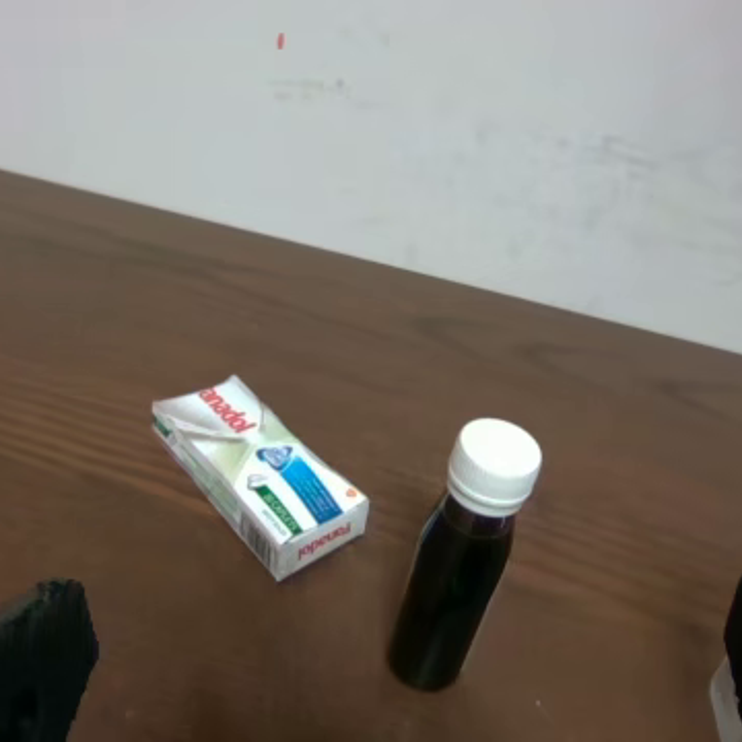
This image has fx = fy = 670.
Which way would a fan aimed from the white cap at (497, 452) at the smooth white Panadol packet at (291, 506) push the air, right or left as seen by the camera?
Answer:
Left.
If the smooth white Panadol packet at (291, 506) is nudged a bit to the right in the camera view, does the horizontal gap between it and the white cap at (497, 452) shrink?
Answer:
Yes.
